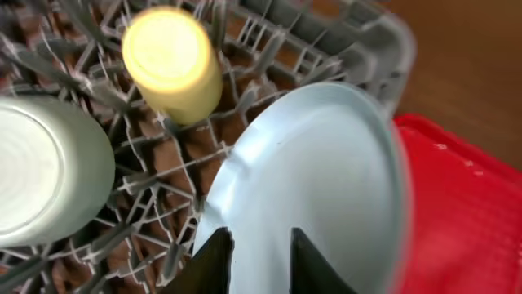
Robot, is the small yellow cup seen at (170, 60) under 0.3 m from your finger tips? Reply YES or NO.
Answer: YES
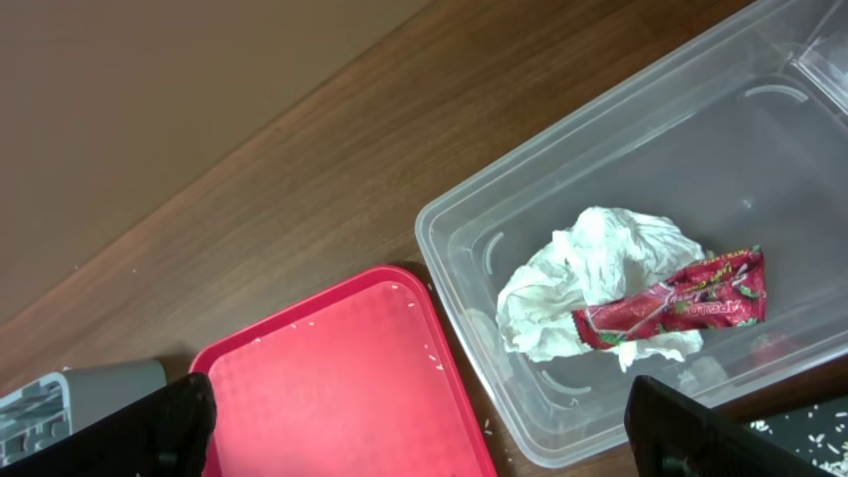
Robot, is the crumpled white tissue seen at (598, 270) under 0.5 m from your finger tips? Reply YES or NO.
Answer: YES
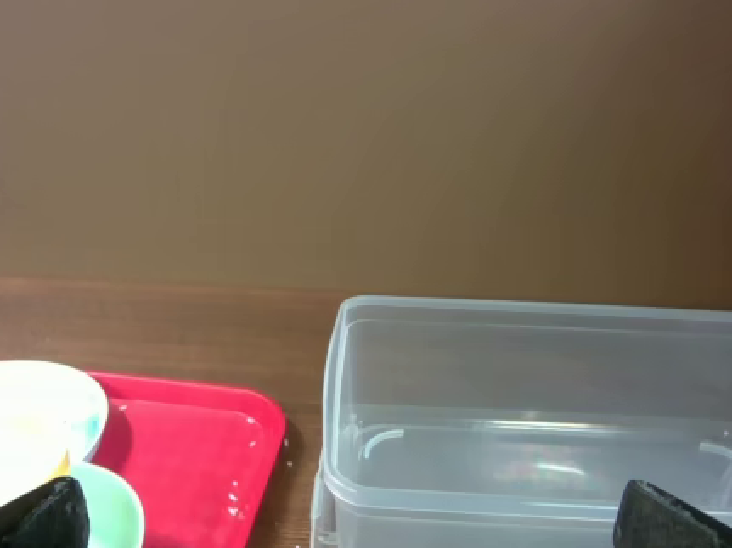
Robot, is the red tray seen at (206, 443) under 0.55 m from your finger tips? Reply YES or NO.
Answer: YES
